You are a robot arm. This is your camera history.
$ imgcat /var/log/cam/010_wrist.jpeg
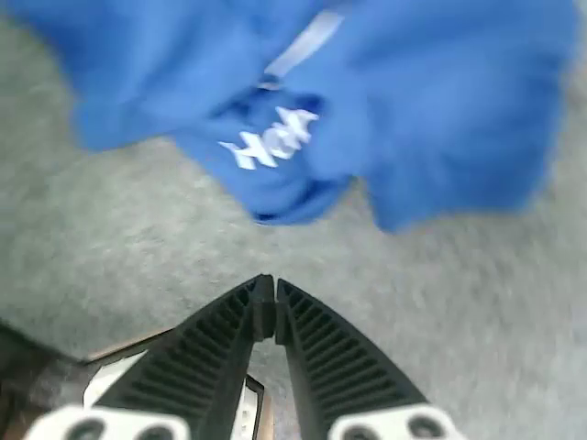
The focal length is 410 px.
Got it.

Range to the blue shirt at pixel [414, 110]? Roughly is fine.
roughly 21 cm
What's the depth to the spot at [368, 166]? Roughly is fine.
roughly 22 cm
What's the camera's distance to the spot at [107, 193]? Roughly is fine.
roughly 22 cm
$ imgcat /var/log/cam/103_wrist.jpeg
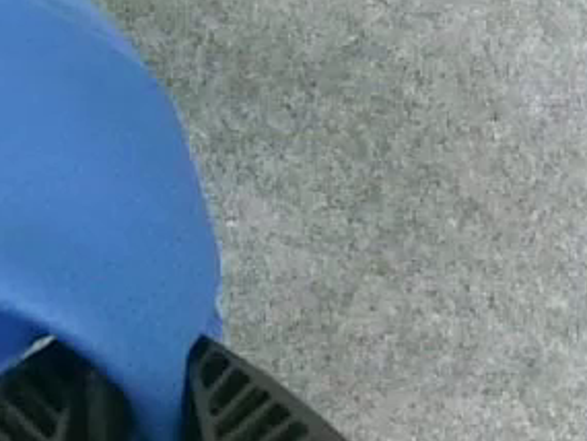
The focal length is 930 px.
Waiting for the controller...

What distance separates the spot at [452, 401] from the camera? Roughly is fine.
roughly 36 cm
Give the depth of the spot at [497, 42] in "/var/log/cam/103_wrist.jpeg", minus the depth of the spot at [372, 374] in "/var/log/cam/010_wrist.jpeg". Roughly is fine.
28 cm
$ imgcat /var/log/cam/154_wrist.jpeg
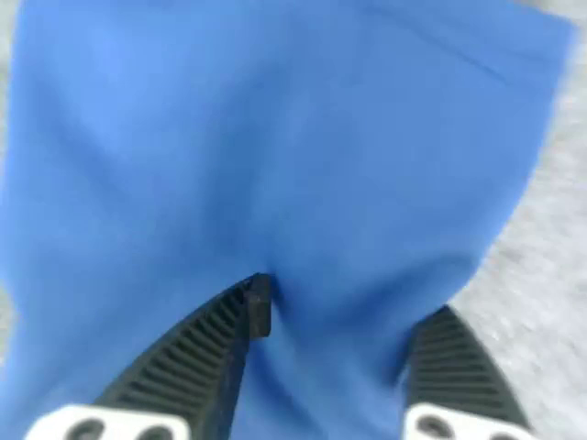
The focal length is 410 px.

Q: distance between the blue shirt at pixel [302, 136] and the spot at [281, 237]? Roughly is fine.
roughly 3 cm
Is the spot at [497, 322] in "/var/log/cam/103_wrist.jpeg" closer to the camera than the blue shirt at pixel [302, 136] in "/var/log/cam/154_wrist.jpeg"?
no
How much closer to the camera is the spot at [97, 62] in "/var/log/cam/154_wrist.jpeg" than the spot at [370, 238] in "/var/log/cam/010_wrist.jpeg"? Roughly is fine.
12 cm
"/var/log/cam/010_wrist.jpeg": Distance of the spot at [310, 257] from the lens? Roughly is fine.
roughly 24 cm
